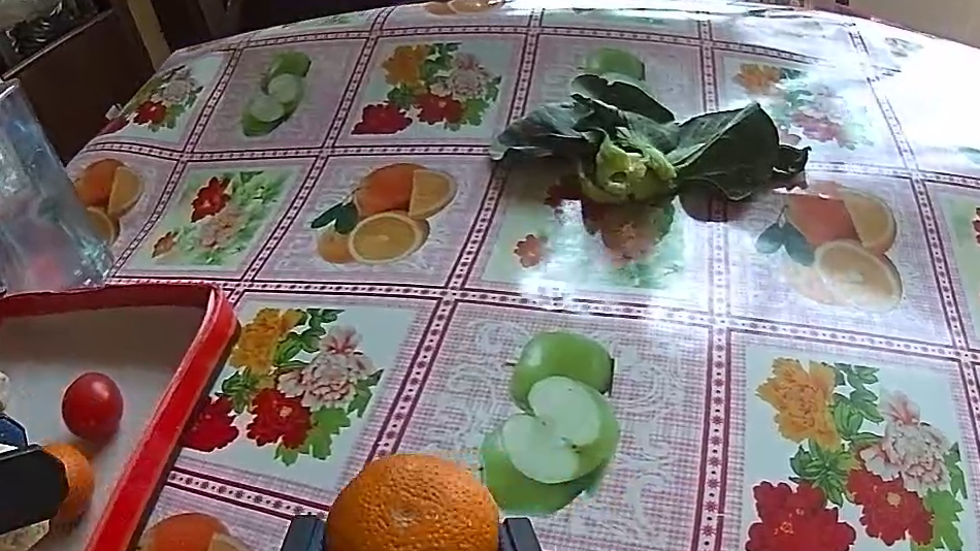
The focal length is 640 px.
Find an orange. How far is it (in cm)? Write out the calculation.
Location: (416, 524)
Edge pixels: (325, 544), (497, 544)
Span in the image = 497 - 325 = 172 px
Real span ≈ 3.1 cm
Distance = focal length * real span / span in the image = 640 * 3.1 / 172 = 11.5 cm
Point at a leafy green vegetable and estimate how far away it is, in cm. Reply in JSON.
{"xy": [627, 147], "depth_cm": 31.3}
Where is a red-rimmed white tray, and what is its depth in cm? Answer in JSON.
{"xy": [158, 337], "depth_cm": 31.9}
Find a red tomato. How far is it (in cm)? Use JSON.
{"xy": [94, 402], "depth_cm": 27.1}
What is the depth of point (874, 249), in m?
0.25
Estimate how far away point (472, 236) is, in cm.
32.6
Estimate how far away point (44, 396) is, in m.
0.32
